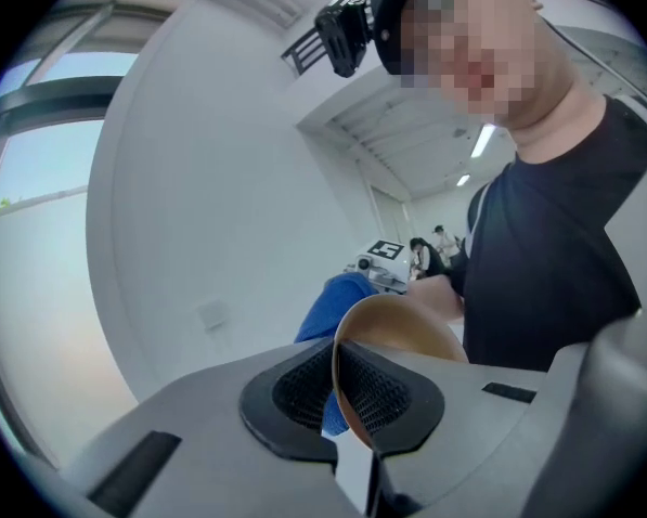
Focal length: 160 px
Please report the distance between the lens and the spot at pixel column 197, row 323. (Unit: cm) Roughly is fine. 48
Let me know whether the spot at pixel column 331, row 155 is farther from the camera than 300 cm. no
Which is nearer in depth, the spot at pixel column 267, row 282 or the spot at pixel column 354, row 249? spot at pixel column 267, row 282
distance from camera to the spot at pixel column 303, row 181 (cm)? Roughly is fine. 105
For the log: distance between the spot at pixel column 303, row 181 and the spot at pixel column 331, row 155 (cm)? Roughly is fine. 63
